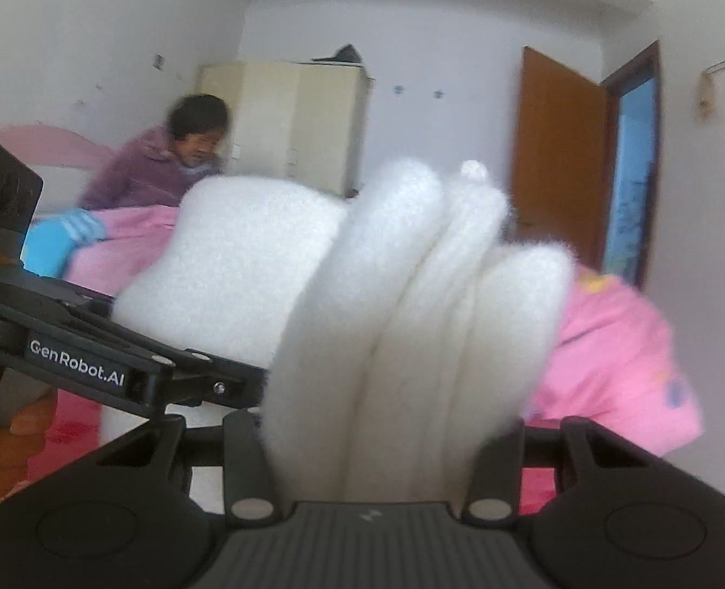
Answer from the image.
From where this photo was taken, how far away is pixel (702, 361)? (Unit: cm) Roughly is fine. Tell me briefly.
The distance from the camera to pixel (702, 361) is 109 cm.
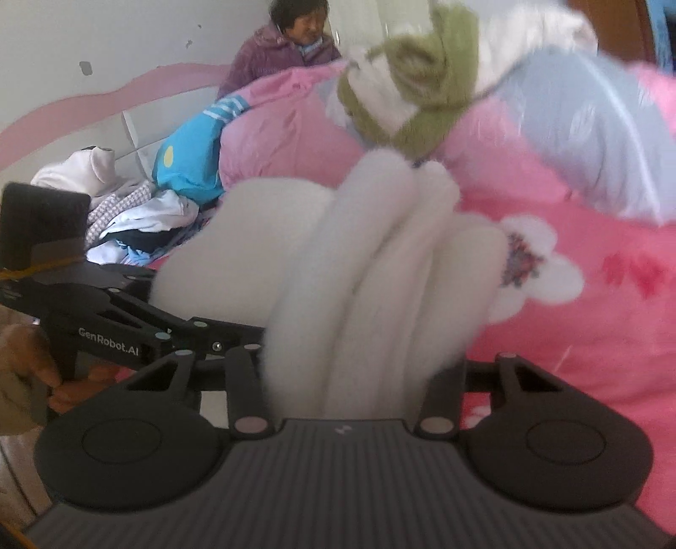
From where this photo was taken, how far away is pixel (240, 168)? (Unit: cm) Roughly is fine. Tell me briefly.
The distance from the camera to pixel (240, 168) is 64 cm.
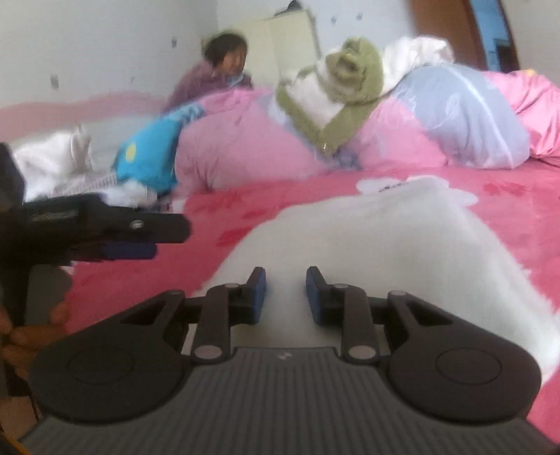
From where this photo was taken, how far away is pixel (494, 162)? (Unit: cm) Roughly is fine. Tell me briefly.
The distance from the camera to pixel (494, 162) is 46 cm.
